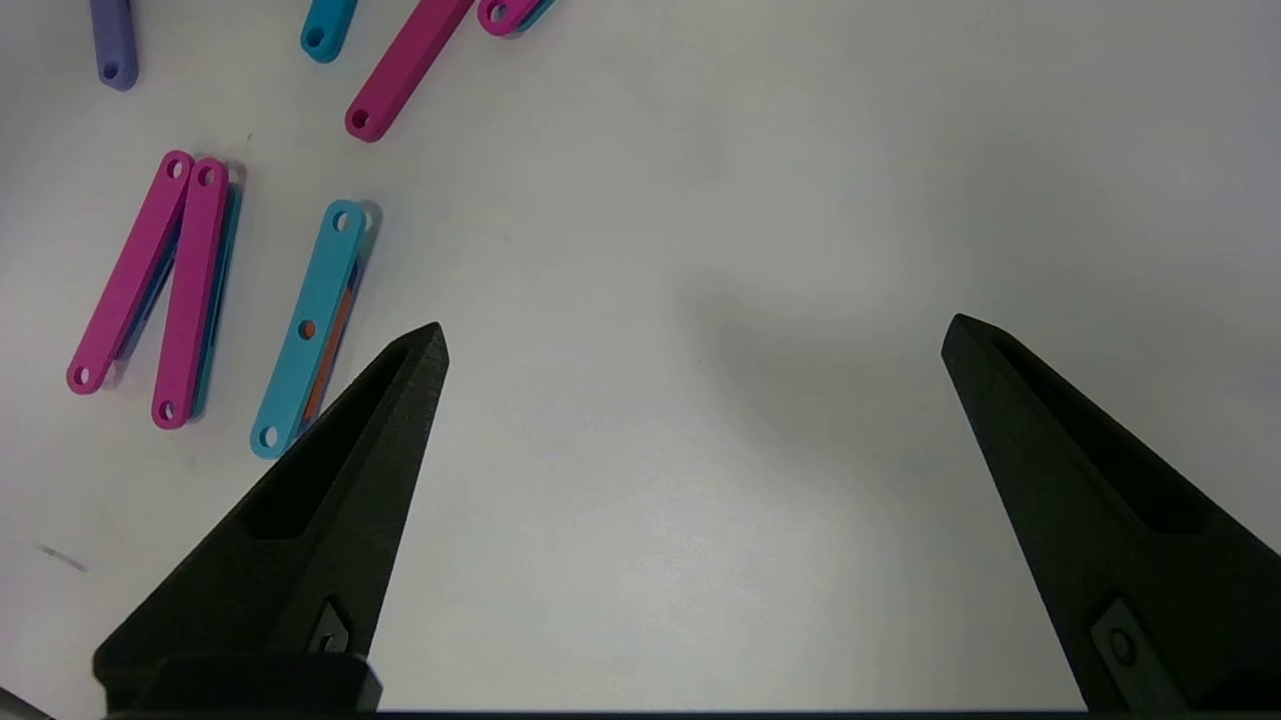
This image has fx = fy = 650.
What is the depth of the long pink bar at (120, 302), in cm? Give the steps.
True size ≈ 12.9 cm
Endpoints: (80, 393), (188, 154)
Size in pixels = √((188 - 80)² + (393 - 154)²) = 262 px
Distance = focal length · true size / size in pixels = 650 · 12.9 / 262 = 32.0 cm
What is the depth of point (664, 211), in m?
0.26
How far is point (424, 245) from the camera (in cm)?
28.7
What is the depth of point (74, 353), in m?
0.34
